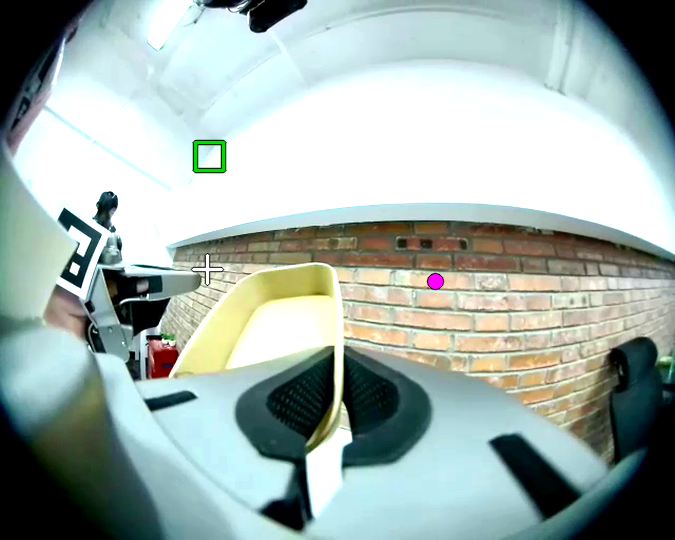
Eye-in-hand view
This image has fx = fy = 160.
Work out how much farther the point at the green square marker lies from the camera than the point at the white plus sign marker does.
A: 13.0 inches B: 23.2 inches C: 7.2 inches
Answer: B: 23.2 inches
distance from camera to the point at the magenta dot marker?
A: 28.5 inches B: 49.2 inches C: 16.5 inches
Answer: C: 16.5 inches
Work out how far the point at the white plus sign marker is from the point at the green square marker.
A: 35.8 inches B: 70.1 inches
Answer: B: 70.1 inches
